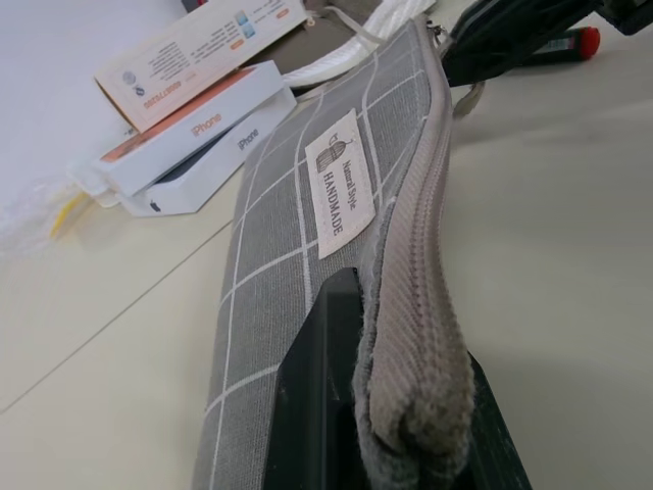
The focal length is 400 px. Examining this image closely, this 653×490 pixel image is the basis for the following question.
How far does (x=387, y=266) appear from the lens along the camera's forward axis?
0.220ft

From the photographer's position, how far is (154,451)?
148 millimetres

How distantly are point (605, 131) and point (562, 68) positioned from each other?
0.087 meters

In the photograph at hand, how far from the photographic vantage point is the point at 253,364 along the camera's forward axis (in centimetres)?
11.3

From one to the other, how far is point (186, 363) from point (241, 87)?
0.269 m

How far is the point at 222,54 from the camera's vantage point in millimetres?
392

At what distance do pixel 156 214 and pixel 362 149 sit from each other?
27.3 centimetres

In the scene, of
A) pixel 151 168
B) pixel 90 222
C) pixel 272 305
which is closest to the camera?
pixel 272 305

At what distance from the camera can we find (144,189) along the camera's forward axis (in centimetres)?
33.0

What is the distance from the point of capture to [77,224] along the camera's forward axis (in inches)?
17.45

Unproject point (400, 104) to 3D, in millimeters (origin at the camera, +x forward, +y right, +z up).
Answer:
(127, 23, 45)

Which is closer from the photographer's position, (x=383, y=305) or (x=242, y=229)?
(x=383, y=305)

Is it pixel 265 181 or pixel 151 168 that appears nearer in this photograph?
pixel 265 181

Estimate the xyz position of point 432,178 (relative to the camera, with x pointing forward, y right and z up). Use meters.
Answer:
(0.083, 0.022, 0.014)

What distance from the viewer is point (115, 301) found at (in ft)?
0.863

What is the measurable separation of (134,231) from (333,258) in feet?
0.965

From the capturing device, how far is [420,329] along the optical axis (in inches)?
2.28

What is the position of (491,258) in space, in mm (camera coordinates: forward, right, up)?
(150, 61, -4)

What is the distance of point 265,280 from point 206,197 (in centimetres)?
22.0

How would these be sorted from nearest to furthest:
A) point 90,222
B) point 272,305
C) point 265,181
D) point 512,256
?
1. point 272,305
2. point 512,256
3. point 265,181
4. point 90,222

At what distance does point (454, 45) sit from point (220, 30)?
0.291 meters

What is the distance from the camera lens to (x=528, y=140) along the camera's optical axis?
200 millimetres

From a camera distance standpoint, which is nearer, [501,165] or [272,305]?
[272,305]
